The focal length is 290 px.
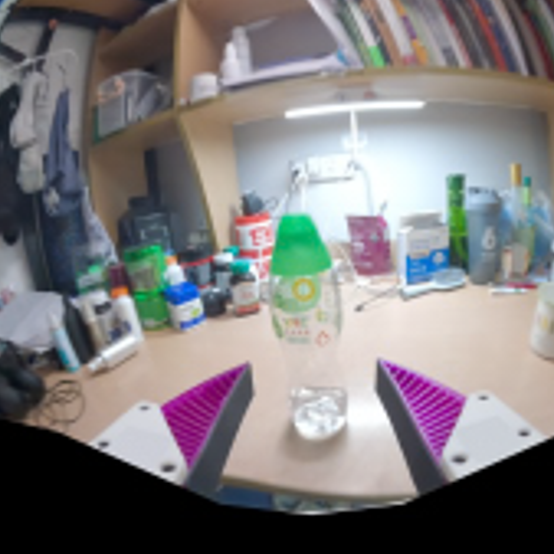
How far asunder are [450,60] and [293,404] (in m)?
0.648

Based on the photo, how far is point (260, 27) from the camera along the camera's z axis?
0.671 metres

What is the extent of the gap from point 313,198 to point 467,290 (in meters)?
0.533

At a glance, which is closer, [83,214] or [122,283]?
[122,283]

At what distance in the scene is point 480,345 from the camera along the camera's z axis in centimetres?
34.4

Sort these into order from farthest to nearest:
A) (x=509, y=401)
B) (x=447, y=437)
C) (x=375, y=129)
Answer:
(x=375, y=129), (x=509, y=401), (x=447, y=437)

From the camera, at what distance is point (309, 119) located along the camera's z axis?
2.556ft

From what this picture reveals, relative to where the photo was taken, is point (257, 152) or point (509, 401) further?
point (257, 152)

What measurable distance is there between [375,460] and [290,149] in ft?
2.748

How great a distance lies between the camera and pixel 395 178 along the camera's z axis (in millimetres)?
773

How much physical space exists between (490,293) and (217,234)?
2.180ft

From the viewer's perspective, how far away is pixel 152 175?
953mm

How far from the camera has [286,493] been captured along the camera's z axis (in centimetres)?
21.3

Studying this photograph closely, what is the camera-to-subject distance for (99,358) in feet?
1.338

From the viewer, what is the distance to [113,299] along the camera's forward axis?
520 millimetres

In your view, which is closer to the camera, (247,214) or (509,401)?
(509,401)

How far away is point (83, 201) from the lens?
0.661 m

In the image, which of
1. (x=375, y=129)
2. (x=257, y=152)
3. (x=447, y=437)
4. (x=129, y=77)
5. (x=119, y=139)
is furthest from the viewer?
(x=257, y=152)

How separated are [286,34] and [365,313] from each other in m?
0.848

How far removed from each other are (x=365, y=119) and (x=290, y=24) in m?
0.419

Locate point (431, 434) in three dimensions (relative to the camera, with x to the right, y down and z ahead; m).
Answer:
(0.050, 0.055, 0.076)

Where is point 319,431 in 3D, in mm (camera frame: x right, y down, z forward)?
(39, 159, 262)

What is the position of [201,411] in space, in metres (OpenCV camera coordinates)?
(-0.033, 0.056, 0.107)
